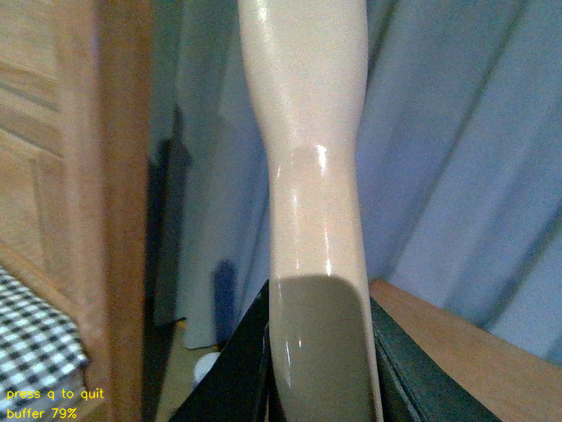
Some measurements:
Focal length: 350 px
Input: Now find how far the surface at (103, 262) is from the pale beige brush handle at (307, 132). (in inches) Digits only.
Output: 15.2
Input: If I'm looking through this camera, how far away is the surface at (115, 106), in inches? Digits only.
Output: 13.5
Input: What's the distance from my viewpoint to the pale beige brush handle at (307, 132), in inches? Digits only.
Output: 3.6
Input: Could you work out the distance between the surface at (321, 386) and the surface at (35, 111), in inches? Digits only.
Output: 18.3
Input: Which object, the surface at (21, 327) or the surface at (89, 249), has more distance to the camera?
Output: surface at (21, 327)
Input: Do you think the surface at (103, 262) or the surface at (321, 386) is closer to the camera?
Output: surface at (321, 386)
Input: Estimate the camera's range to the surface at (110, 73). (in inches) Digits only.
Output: 12.7
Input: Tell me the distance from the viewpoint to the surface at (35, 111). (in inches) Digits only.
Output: 15.7
